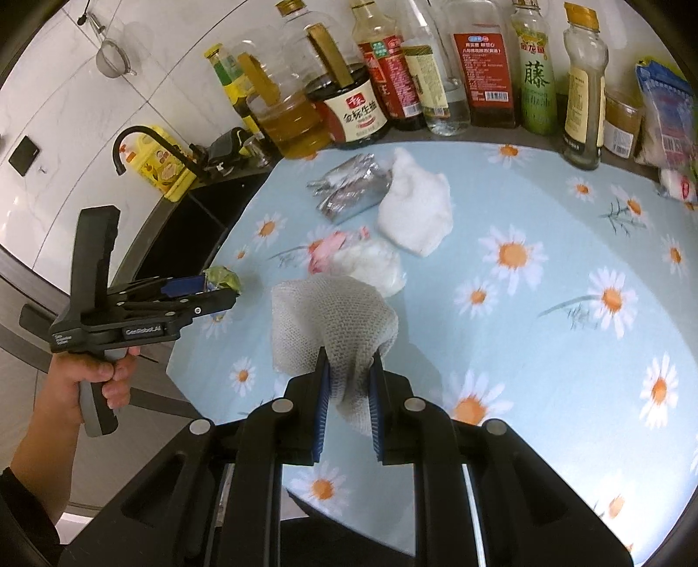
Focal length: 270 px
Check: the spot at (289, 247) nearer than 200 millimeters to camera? no
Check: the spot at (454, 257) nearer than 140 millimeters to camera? no
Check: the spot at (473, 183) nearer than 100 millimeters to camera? no
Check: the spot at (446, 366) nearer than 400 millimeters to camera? yes
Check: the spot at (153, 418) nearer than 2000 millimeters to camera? yes
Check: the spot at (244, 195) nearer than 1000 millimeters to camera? yes
